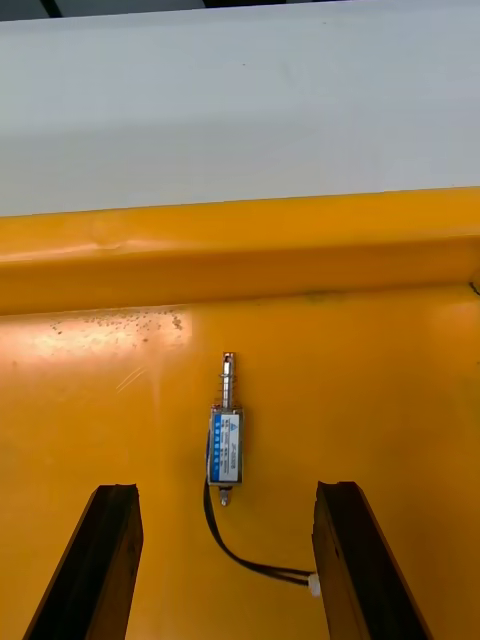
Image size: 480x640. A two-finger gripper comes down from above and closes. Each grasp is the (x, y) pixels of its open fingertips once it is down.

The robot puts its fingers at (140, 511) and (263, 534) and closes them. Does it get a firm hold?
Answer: No

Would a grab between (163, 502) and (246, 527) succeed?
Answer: No

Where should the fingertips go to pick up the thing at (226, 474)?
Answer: [[185, 413], [266, 414]]

